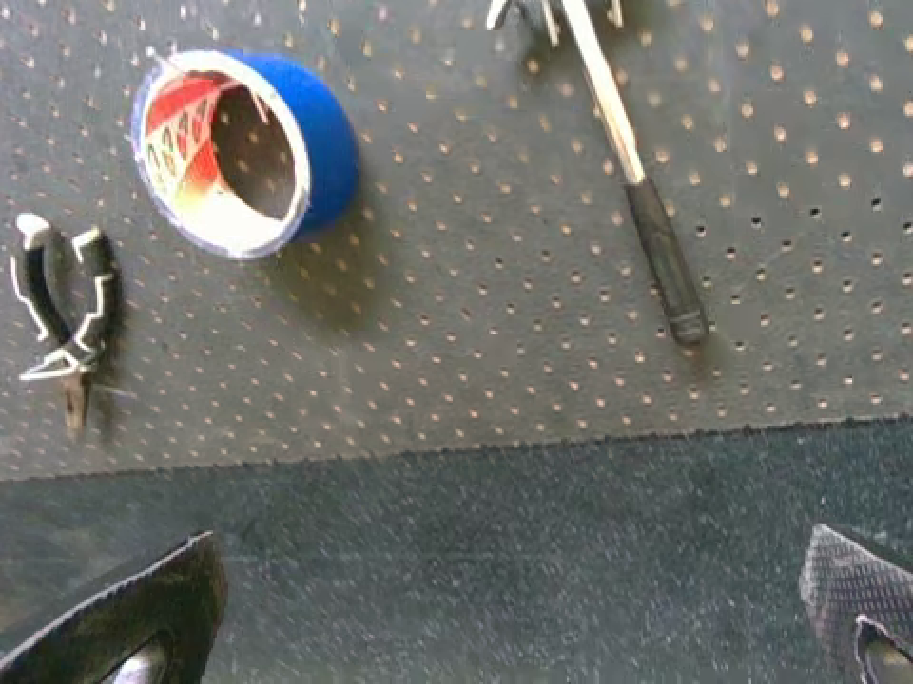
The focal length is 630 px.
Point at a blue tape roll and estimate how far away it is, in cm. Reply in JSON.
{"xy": [223, 225], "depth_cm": 33.0}
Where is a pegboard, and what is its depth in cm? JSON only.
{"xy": [883, 139], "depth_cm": 26.7}
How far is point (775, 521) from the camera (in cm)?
29.4
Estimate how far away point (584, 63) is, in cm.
27.7
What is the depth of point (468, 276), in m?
0.341
